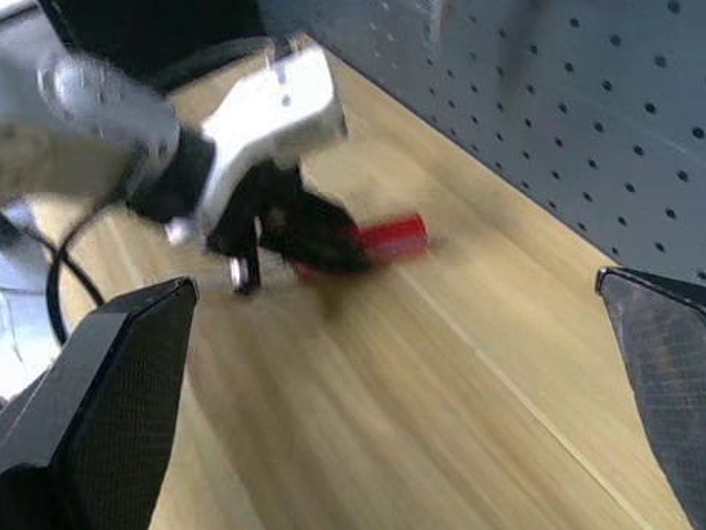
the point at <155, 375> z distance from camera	8.6 cm
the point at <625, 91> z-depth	27.7 cm
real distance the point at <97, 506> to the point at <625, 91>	28.0 cm
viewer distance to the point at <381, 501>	28.8 cm
